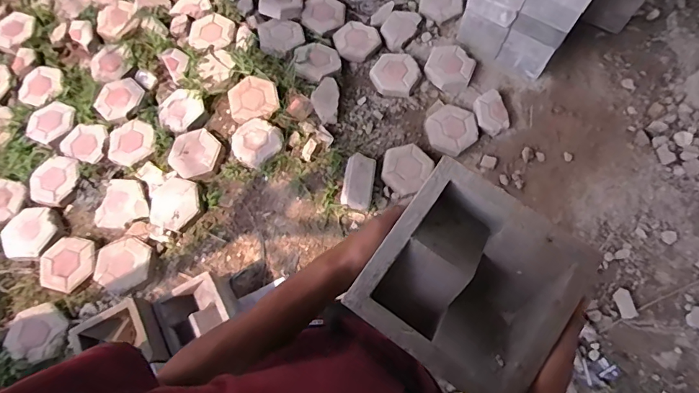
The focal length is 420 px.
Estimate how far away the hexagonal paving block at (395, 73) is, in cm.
186.6
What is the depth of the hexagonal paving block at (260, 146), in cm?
170.1
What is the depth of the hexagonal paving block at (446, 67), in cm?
186.7
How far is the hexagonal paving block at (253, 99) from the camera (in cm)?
175.3
